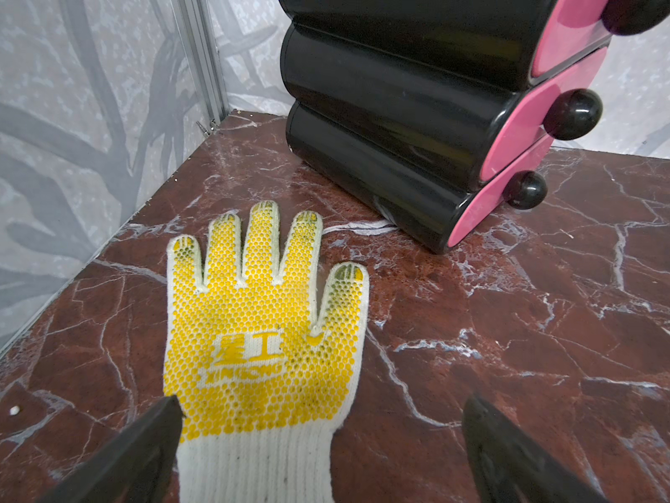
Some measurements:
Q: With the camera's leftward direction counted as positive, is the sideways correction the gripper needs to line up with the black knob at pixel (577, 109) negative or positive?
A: Negative
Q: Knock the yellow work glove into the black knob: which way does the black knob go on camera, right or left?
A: Right
